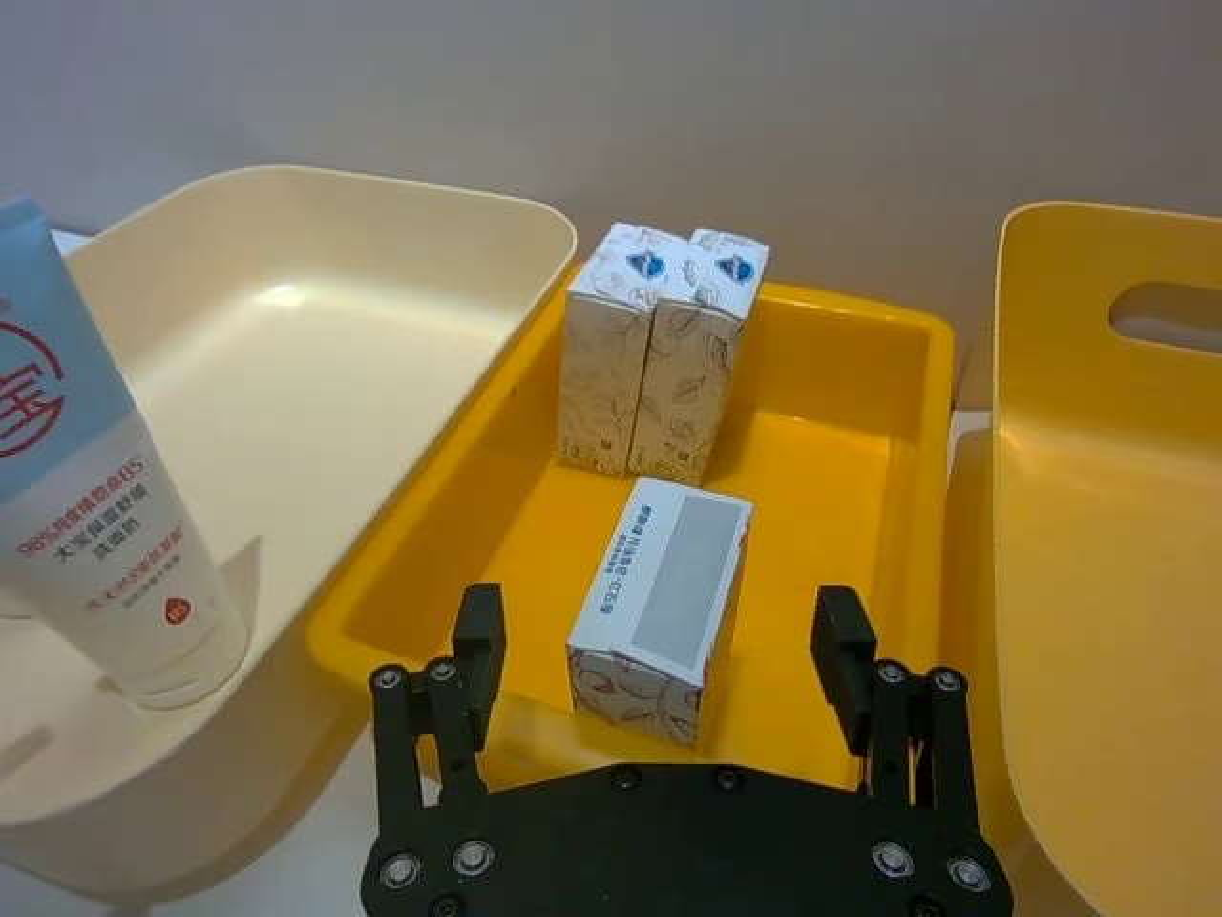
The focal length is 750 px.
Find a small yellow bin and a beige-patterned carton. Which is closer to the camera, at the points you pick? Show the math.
Small yellow bin: at (833, 430), depth ≈ 38.2 cm
Beige-patterned carton: at (697, 325), depth ≈ 29.1 cm
Comparison: 29.1 < 38.2
Closer to the camera: beige-patterned carton
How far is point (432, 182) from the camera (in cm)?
42.3
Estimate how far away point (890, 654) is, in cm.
23.1
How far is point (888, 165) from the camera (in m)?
0.33
